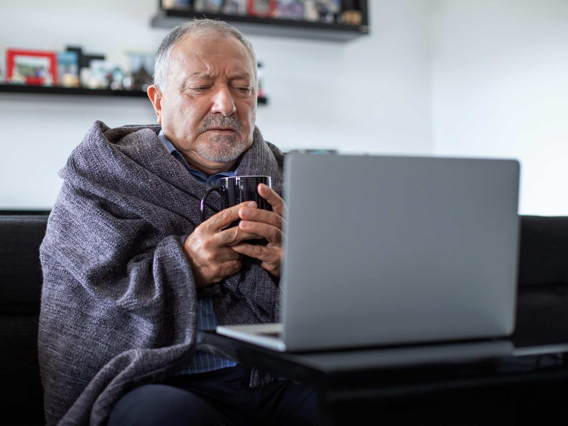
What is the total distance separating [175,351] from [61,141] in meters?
2.49

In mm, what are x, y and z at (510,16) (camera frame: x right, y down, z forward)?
(1332, -1158, 3425)

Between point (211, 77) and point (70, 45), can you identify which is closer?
point (211, 77)

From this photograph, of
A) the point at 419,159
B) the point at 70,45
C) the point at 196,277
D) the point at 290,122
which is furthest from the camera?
the point at 290,122

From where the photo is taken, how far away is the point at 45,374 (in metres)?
1.18

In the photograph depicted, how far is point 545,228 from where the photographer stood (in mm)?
1669

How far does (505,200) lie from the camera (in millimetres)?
763

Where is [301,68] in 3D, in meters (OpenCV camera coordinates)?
(0.11, -0.94, 3.77)

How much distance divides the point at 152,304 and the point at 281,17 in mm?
2816

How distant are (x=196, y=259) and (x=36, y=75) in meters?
2.39

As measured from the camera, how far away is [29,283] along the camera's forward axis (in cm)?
135

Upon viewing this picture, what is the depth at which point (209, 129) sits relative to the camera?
143 cm

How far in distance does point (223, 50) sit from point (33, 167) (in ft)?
6.76

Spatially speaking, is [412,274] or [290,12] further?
[290,12]

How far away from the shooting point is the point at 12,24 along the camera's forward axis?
3.09m

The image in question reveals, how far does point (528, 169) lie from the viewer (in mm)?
3308

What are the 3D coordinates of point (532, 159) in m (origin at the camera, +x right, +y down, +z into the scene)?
(1.40, -0.30, 3.28)

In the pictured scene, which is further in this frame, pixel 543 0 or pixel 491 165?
pixel 543 0

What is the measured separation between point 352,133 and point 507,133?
3.19 feet

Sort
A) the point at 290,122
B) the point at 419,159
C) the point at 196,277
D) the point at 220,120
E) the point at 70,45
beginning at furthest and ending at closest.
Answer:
the point at 290,122 → the point at 70,45 → the point at 220,120 → the point at 196,277 → the point at 419,159

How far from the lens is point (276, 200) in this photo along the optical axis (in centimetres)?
112

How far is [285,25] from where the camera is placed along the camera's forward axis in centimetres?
346

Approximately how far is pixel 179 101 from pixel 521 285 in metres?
1.07
